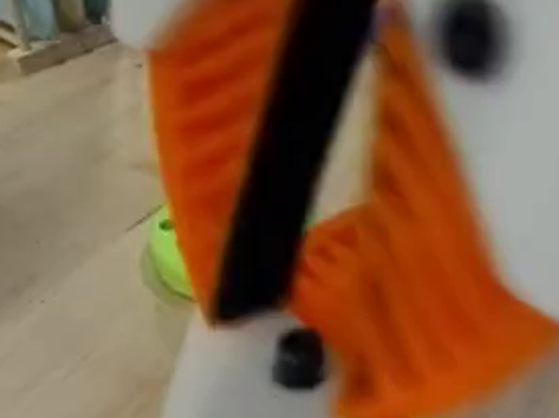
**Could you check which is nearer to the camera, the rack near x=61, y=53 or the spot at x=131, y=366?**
the spot at x=131, y=366

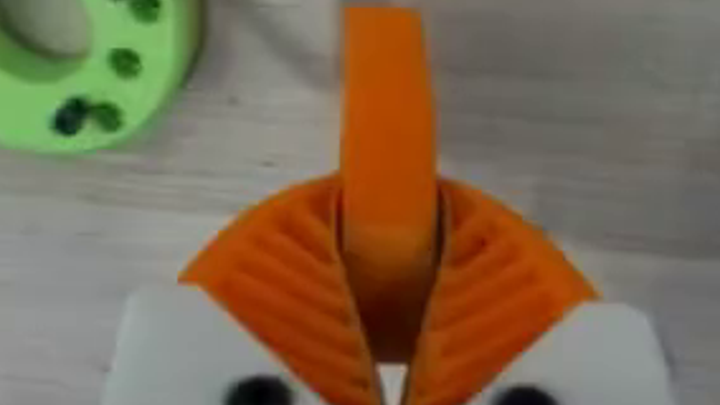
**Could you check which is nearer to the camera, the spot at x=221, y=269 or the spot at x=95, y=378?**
the spot at x=221, y=269

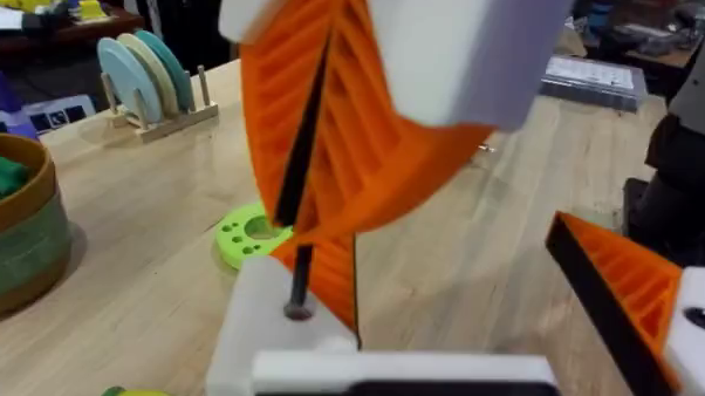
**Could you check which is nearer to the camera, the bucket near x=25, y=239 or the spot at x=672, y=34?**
the bucket near x=25, y=239

